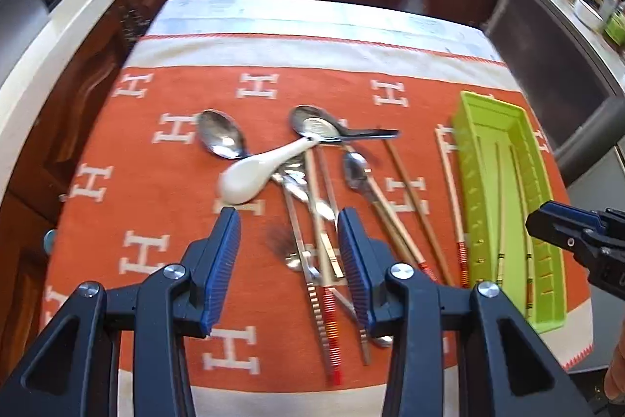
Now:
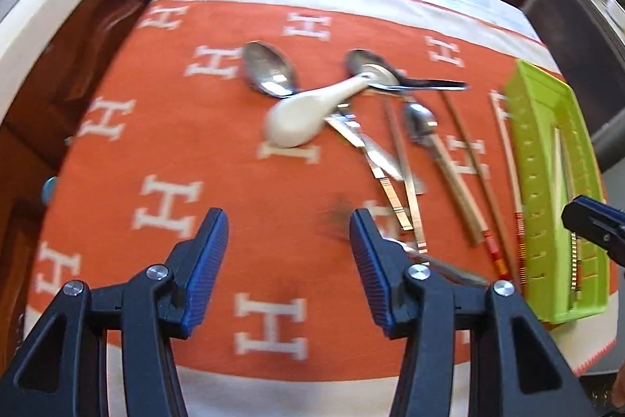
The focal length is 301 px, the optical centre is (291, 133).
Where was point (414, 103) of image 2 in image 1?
[352, 152]
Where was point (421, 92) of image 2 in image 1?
[359, 140]
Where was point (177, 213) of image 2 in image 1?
[152, 260]
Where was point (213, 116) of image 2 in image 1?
[177, 178]
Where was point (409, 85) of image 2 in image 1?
[349, 135]
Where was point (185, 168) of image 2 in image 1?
[156, 223]
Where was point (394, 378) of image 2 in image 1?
[339, 392]
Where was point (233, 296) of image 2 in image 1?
hidden
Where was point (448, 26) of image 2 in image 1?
[396, 64]
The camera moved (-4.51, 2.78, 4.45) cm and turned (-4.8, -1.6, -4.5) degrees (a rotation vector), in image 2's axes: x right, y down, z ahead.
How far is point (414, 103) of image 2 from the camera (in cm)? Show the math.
Same point in image 1: (352, 152)
Lens distortion: too large to triangulate
Depth by eye ≈ 27.5 cm
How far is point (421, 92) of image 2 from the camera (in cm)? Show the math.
Same point in image 1: (359, 140)
Lens distortion: too large to triangulate
Depth by eye ≈ 29.3 cm
